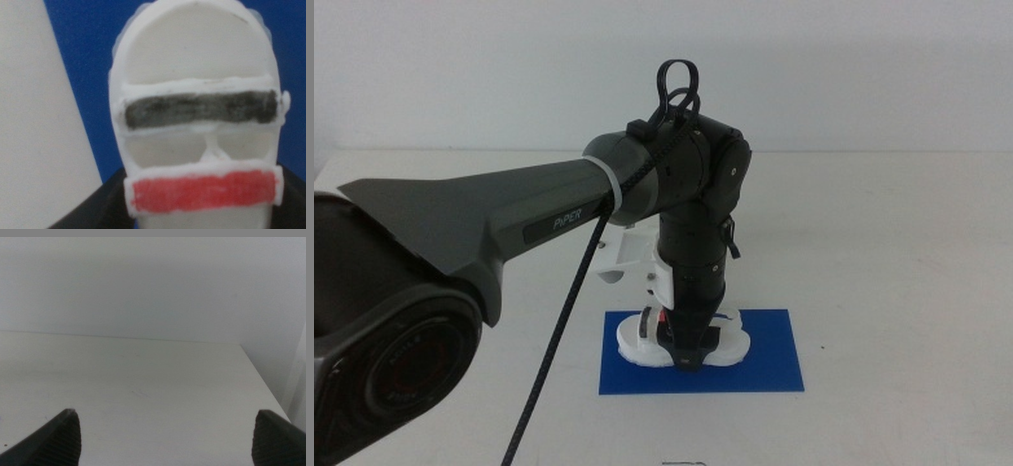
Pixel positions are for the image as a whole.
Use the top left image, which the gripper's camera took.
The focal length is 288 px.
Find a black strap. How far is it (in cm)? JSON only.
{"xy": [201, 109], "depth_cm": 8.2}
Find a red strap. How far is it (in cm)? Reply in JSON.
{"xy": [203, 192], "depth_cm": 8.2}
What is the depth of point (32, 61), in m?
0.14
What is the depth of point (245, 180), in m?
0.08
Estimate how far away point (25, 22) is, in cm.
13.5
